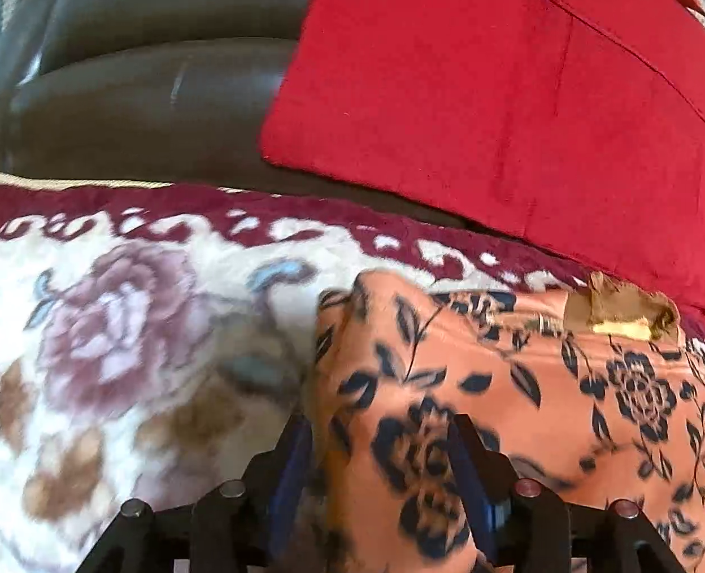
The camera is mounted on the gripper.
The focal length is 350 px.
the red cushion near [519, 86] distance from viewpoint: 277 mm
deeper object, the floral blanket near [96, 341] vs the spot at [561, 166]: the spot at [561, 166]
